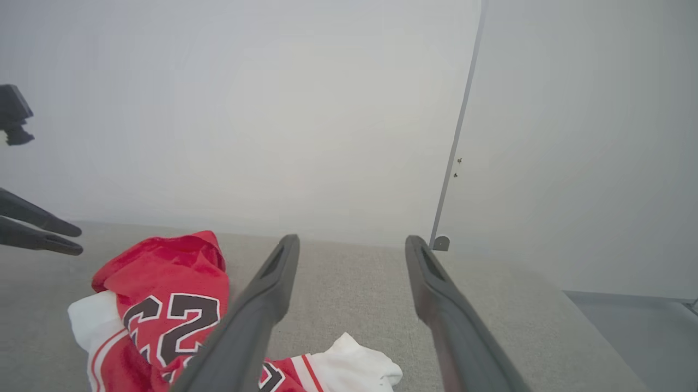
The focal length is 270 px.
farther from lens, the garment at <163, 283> or point <293, 51>:
Point <293, 51>.
closer to viewer point <317, 326> vs point <570, 19>:
Point <317, 326>.
extra camera distance point <223, 138> compared to point <287, 24>:
10.0 cm.
